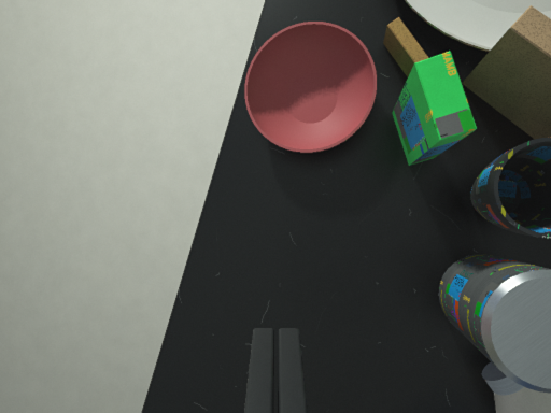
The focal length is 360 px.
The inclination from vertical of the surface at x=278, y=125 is 56°.
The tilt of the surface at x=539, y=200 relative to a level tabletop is 78°.
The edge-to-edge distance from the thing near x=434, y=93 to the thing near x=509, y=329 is 9.3 cm.
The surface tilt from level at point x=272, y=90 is 30°.
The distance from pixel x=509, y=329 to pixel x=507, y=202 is 14.0 cm.
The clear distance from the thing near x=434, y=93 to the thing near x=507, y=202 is 2.9 cm.
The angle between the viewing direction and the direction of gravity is 11°.
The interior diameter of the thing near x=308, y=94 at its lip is 11.5 cm.
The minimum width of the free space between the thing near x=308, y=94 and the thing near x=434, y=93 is 1.9 cm.
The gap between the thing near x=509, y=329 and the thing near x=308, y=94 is 14.4 cm.
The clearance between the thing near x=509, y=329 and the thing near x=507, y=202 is 1.9 cm.
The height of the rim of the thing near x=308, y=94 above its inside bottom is 3.1 cm.
